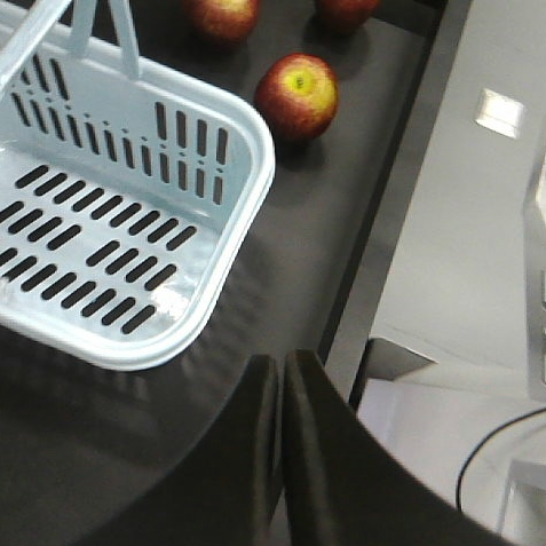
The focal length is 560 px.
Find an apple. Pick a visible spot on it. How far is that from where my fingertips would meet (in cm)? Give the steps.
Where the fingertips would meet: at (282, 390), depth: about 12.0 cm
Apple: at (295, 97), depth: about 49.5 cm
Ahead = object depth - fingertip depth = 49.5 - 12.0 = 37.5 cm
Right of the fingertips: about 1.2 cm
Down from the fingertips: about -16.3 cm
Straight-line distance = sqrt(ahead^2 + right^2 + down^2) = sqrt(37.5^2 + 1.2^2 + (-16.3)^2) = 40.9 cm
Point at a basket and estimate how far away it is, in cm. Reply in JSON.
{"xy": [100, 180], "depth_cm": 51.2}
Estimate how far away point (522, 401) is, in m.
0.636
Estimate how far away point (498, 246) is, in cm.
148.6
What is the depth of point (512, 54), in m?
1.793
